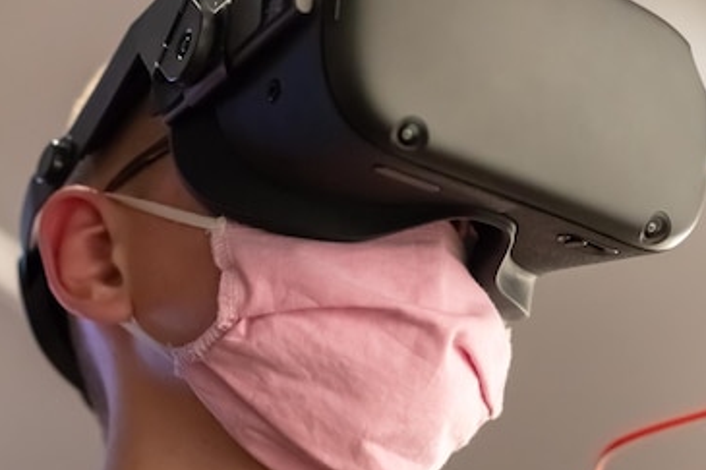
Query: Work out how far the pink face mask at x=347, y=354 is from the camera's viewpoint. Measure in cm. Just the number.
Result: 79.0
